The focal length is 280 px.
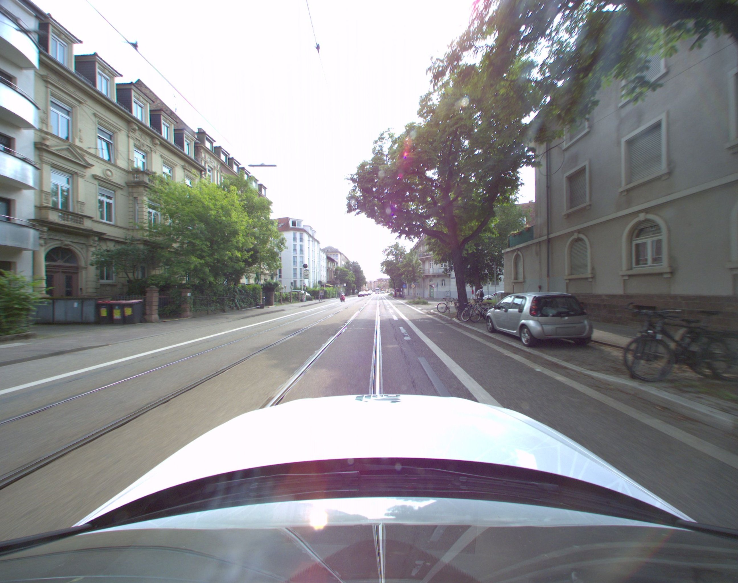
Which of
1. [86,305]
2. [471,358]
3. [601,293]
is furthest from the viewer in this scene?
[86,305]

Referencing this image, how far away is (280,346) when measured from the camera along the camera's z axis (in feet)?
25.6

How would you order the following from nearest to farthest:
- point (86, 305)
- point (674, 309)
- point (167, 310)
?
1. point (674, 309)
2. point (86, 305)
3. point (167, 310)

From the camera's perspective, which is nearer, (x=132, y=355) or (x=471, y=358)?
(x=471, y=358)

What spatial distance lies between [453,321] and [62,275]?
21.4 metres

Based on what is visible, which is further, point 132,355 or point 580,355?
point 132,355

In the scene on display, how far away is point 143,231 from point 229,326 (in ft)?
32.1

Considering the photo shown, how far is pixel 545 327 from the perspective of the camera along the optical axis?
7.26 meters

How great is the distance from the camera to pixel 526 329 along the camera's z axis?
25.1ft

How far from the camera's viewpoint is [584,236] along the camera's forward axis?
11915mm

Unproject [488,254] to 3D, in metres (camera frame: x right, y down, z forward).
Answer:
(12.47, -3.79, 30.19)

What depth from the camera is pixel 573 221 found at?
12.6 meters

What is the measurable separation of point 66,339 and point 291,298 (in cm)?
2588

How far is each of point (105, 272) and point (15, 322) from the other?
35.6 ft

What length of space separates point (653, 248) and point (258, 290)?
26.0m

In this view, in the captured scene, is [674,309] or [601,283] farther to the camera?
[601,283]

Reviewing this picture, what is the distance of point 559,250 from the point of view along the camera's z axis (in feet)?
44.8

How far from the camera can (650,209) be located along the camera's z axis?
9043mm

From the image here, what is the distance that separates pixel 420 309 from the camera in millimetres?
24136

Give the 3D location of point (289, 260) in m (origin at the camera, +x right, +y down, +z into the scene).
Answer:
(-18.97, -6.63, 62.29)

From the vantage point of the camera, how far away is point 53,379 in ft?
16.1

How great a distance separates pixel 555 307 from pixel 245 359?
816 cm

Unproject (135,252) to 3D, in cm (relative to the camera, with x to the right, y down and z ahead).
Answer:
(-1321, -202, 1531)
